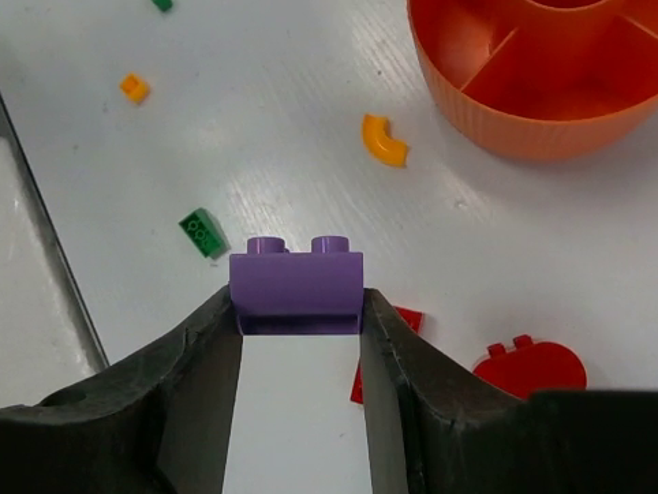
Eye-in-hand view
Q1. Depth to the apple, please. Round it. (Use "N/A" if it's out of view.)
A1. N/A

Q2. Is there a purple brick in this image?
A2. yes

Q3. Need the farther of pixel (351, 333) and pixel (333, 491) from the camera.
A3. pixel (333, 491)

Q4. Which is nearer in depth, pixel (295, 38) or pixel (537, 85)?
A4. pixel (537, 85)

